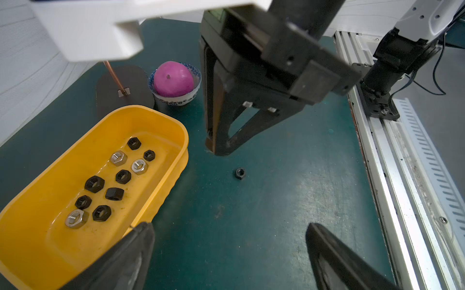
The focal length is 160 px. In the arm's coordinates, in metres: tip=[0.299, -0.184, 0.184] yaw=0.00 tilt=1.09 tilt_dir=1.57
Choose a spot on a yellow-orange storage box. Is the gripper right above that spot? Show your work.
Yellow-orange storage box: pixel (151, 118)
Where the gripper would land: (228, 251)
Gap right in the picture: about -0.147 m
Gap up in the picture: about 0.195 m
Picture right, in the arm's axes = (cos(yaw), sin(yaw)) = (cos(0.00), sin(0.00)) = (1.000, 0.000)
Picture up, in the arm's axes = (-sin(yaw), cos(yaw)) = (0.000, 1.000)
Move = gap right * picture right + gap up * picture up = -0.147 * (1.000, 0.000) + 0.195 * (0.000, 1.000) = (-0.147, 0.195) m
Target = tip + move = (0.299, -0.184) + (-0.147, 0.195) = (0.152, 0.011) m
Distance to move = sqrt((-0.147)^2 + 0.195^2) = 0.244 m
Lined up (within 0.02 m)? 0.244 >= 0.02, so no
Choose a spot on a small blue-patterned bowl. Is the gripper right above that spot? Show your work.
Small blue-patterned bowl: pixel (176, 100)
Where the gripper would land: (228, 251)
Gap right in the picture: about -0.109 m
Gap up in the picture: about 0.244 m
Picture right, in the arm's axes = (cos(yaw), sin(yaw)) = (cos(0.00), sin(0.00)) = (1.000, 0.000)
Picture up, in the arm's axes = (-sin(yaw), cos(yaw)) = (0.000, 1.000)
Move = gap right * picture right + gap up * picture up = -0.109 * (1.000, 0.000) + 0.244 * (0.000, 1.000) = (-0.109, 0.244) m
Target = tip + move = (0.299, -0.184) + (-0.109, 0.244) = (0.190, 0.060) m
Distance to move = sqrt((-0.109)^2 + 0.244^2) = 0.267 m
Lined up (within 0.02 m)? 0.267 >= 0.02, so no
